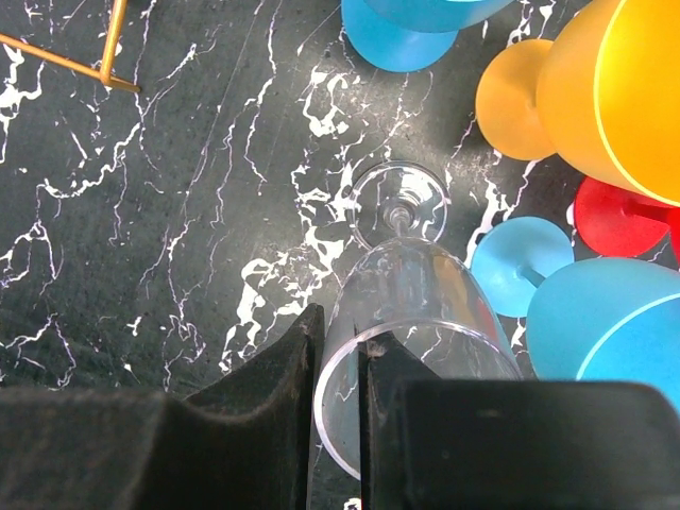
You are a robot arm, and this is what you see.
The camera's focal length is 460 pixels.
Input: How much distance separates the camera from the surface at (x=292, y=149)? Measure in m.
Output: 0.304 m
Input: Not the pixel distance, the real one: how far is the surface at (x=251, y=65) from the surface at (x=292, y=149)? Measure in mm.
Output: 57 mm
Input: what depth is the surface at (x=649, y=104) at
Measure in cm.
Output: 21.2 cm
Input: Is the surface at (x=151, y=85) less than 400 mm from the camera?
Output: yep
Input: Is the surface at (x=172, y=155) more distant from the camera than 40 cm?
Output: nope
